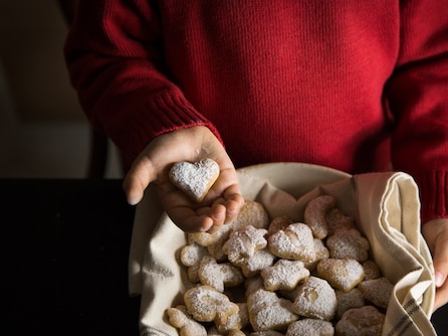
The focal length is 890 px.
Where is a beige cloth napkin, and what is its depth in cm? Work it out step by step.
Location: (389, 248)
Endpoints: (142, 318), (431, 267)
Span in the image = sqrt((431 - 142)**2 + (318 - 267)**2) = 293 px
Physical span ~ 25.2 cm
Distance from the camera = focal length * physical span / span in the image = 890 * 25.2 / 293 = 76.5 cm
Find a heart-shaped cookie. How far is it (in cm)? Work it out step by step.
Location: (195, 177)
Endpoints: (171, 179), (218, 175)
Span in the image = sqrt((218 - 171)**2 + (179 - 175)**2) = 47 px
Physical span ~ 4.3 cm
Distance from the camera = focal length * physical span / span in the image = 890 * 4.3 / 47 = 81.4 cm
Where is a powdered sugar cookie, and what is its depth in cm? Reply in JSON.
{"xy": [308, 335], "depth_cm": 74.3}
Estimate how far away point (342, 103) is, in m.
0.912
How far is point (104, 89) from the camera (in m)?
0.900
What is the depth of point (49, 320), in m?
0.822
